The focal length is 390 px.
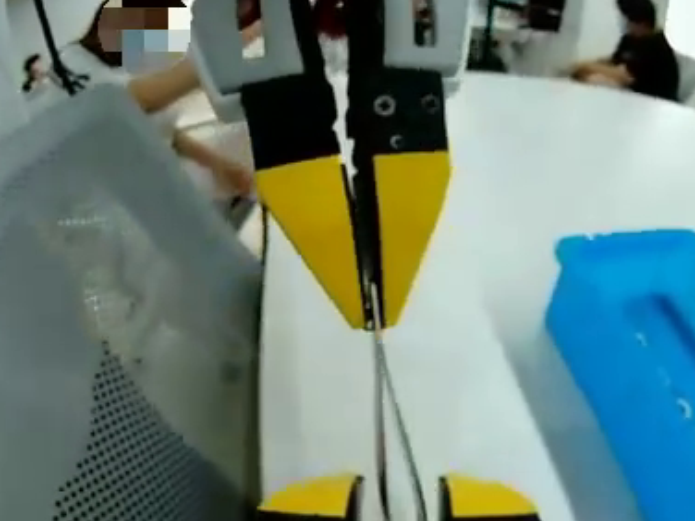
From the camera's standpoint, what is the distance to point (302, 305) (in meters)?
0.224

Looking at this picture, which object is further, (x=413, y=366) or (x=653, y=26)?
(x=653, y=26)

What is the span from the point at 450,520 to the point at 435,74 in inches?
4.40

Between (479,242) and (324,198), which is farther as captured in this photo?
(479,242)

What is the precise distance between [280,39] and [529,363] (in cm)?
18.0

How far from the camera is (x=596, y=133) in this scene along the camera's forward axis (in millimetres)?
436

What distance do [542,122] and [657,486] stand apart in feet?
1.543

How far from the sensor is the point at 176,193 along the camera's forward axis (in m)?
0.206

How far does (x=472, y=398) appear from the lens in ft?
0.554

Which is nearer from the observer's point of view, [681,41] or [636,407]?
[636,407]

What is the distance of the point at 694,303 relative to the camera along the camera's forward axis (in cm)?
17.4

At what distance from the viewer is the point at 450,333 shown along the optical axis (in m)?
0.200

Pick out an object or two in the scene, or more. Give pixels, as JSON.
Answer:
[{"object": "tweezers", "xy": [381, 442]}]

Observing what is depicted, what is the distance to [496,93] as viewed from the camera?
22.13 inches

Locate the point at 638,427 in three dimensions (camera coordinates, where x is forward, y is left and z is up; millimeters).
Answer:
(116, -116, -67)

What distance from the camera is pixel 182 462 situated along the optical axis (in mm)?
165

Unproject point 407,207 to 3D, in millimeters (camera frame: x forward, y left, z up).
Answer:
(98, -15, 13)

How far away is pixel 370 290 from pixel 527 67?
240.6 cm
